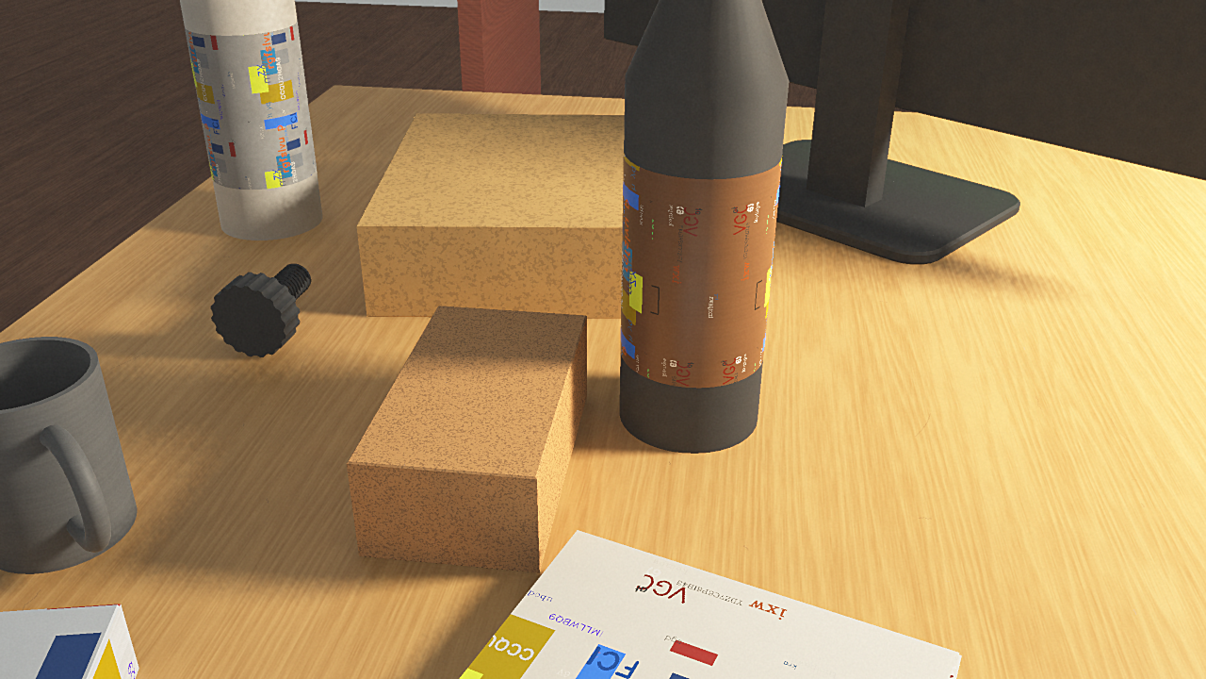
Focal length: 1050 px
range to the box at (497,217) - 0.659 m
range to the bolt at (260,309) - 0.614 m
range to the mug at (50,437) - 0.429 m
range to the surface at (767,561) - 0.475 m
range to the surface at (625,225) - 0.517 m
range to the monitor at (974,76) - 0.752 m
